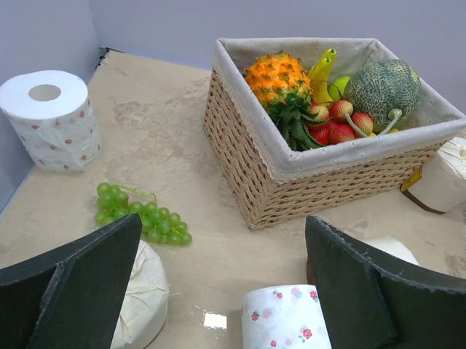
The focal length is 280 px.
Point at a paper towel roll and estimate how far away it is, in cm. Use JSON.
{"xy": [46, 105], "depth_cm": 38.0}
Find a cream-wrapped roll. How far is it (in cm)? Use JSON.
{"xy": [144, 308], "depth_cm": 26.3}
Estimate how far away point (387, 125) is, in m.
0.47
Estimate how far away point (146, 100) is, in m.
0.59
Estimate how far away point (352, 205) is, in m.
0.53
